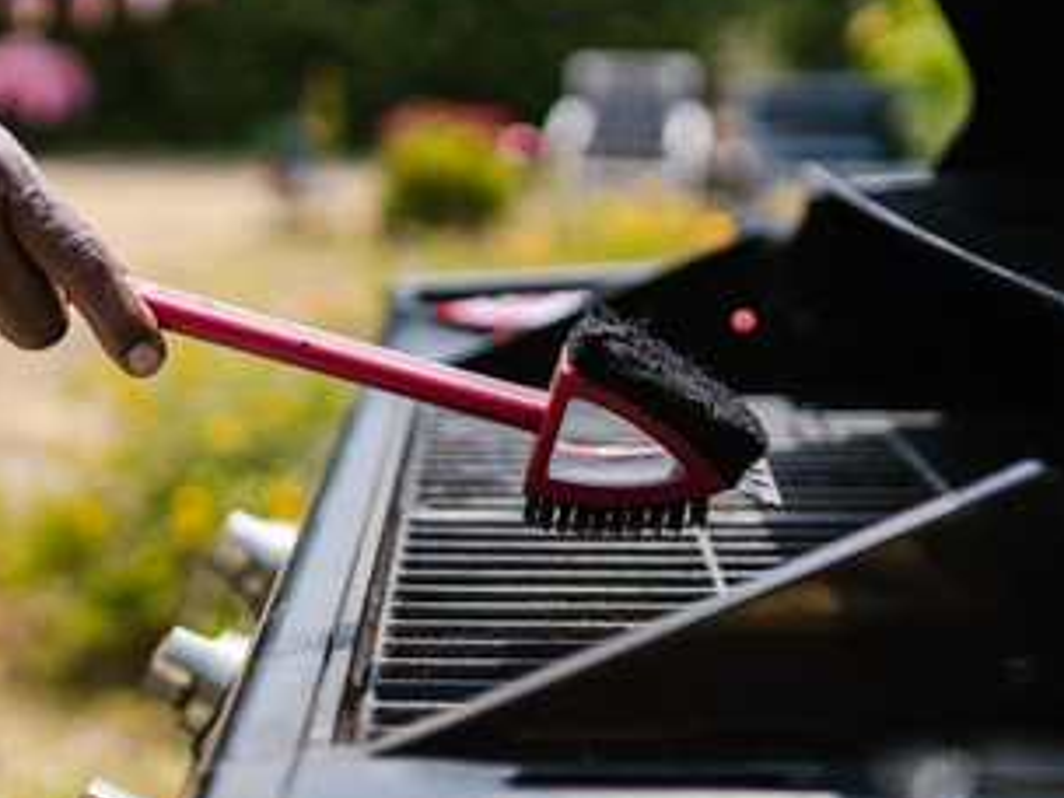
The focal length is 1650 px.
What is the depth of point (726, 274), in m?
0.983
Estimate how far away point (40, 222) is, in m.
0.616
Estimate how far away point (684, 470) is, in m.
0.667
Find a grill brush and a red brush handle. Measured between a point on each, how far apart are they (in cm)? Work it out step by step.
Grill brush: at (586, 372), depth ≈ 64.0 cm
Red brush handle: at (344, 358), depth ≈ 66.9 cm
Difference in the image plane ≈ 9.7 cm
Depth difference = 66.9 − 64.0 = 2.9 cm
Total distance = √(difference in the image plane² + depth difference²) = √(9.7² + 2.9²) = 10.1 cm
